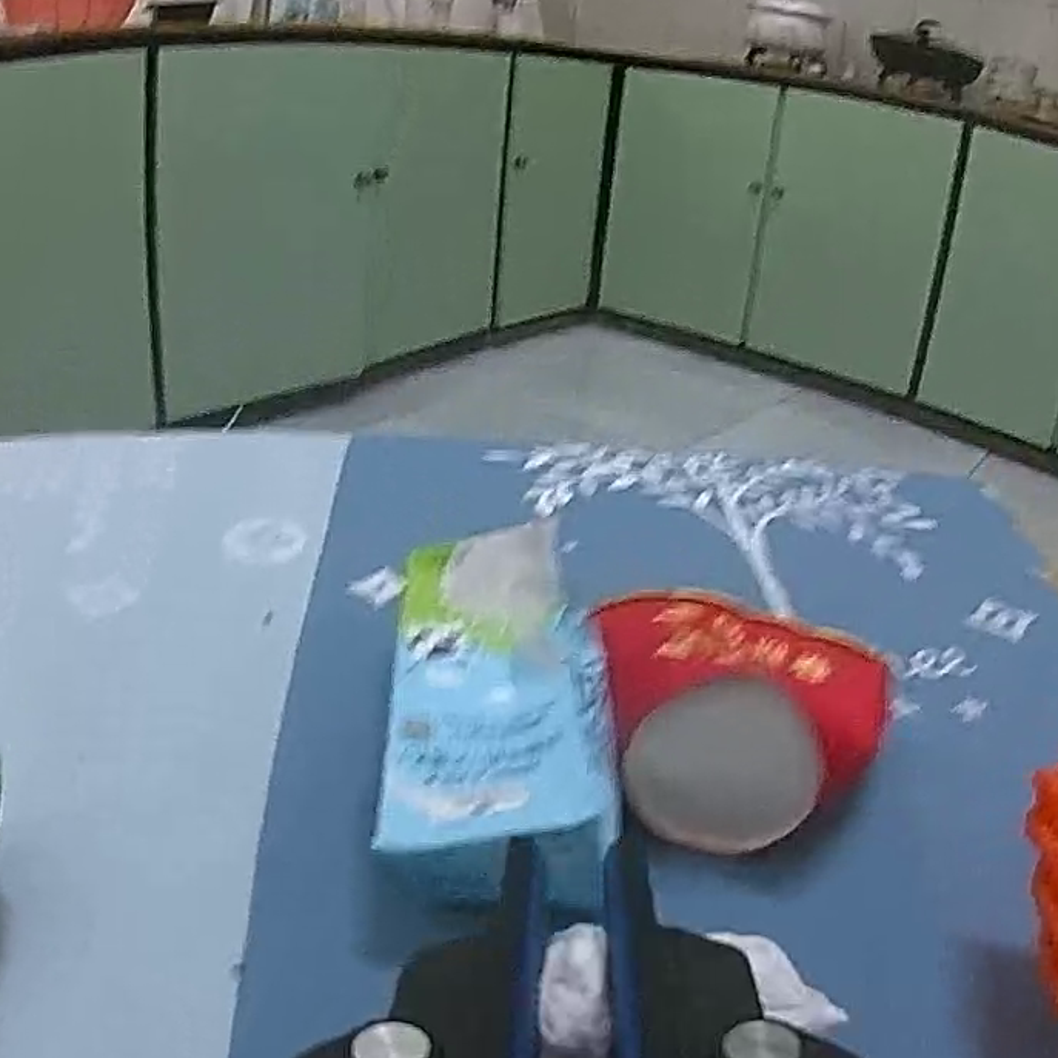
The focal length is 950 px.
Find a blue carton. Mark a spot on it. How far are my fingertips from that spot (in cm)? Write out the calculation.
Where the fingertips would meet: at (575, 885), depth: about 13.1 cm
Blue carton: at (502, 681), depth: about 24.2 cm
Forward = object depth - fingertip depth = 24.2 - 13.1 = 11.1 cm
Right of the fingertips: about -1.9 cm
Down from the fingertips: about -2.4 cm
Straight-line distance = sqrt(forward^2 + right^2 + down^2) = sqrt(11.1^2 + (-1.9)^2 + (-2.4)^2) = 11.5 cm
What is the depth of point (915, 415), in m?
2.199
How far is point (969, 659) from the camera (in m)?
0.336
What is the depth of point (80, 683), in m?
0.273
